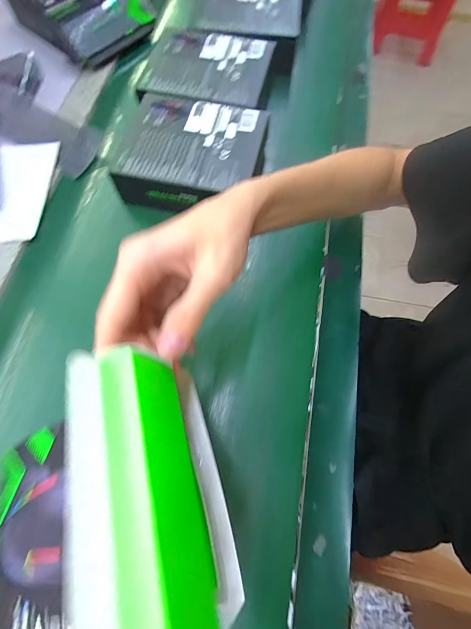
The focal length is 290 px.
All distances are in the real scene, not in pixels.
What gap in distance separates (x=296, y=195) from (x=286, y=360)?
0.198 metres

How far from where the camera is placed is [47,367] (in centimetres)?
33.7

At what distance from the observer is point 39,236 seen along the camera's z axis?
404 mm

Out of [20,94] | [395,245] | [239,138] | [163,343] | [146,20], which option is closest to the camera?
[163,343]

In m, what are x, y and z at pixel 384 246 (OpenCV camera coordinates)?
(0.541, -0.243, 1.063)

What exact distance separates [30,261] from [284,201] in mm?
340

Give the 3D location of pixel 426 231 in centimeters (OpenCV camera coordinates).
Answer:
(17.1, -7.3, 26.2)

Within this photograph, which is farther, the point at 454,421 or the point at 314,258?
the point at 314,258

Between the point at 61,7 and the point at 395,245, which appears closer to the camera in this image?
the point at 61,7

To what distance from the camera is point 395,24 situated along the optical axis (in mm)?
1707

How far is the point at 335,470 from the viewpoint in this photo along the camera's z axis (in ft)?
0.995

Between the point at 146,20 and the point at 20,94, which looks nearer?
the point at 20,94

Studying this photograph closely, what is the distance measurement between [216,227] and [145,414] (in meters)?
0.118

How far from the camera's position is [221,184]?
376 millimetres

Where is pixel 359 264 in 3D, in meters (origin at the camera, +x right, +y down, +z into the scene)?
(0.168, -0.066, 0.393)

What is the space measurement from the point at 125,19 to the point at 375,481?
849mm

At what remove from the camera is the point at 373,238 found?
1.043 metres

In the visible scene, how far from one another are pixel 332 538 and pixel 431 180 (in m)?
0.354

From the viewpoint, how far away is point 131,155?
0.385 m

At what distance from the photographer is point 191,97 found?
426 mm

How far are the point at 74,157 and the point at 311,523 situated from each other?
57.0 cm

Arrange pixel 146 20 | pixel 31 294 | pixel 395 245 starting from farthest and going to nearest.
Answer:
1. pixel 395 245
2. pixel 146 20
3. pixel 31 294

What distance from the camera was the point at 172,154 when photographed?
15.19 inches
